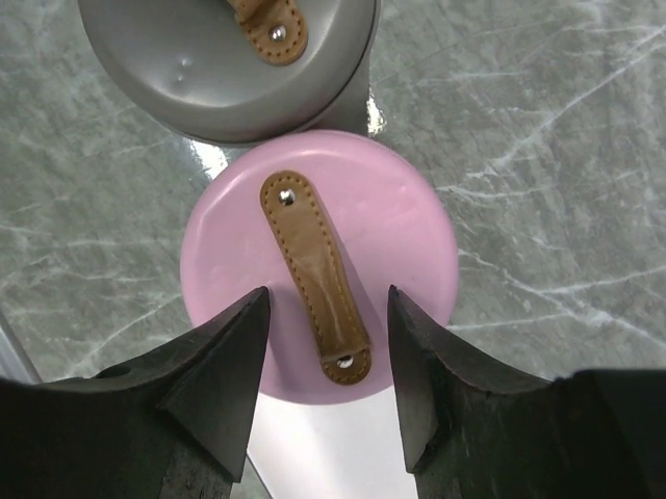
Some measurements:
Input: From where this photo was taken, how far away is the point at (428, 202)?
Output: 146 mm
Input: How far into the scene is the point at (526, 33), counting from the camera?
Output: 282 mm
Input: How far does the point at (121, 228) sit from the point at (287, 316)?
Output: 231 mm
